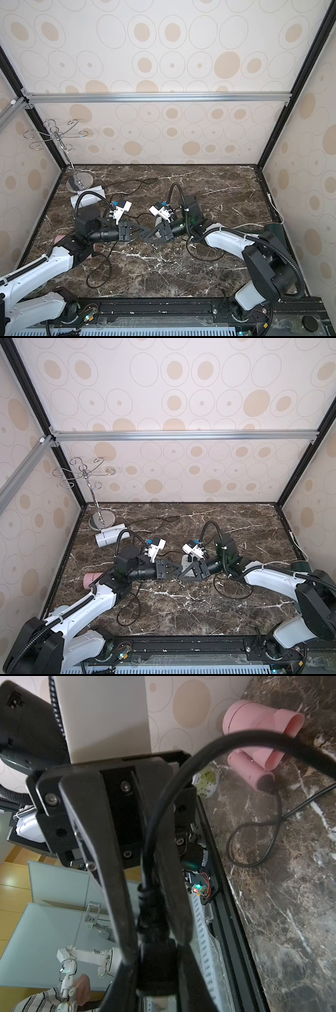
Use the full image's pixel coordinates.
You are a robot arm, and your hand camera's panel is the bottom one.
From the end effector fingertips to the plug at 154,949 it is 0.8 inches.
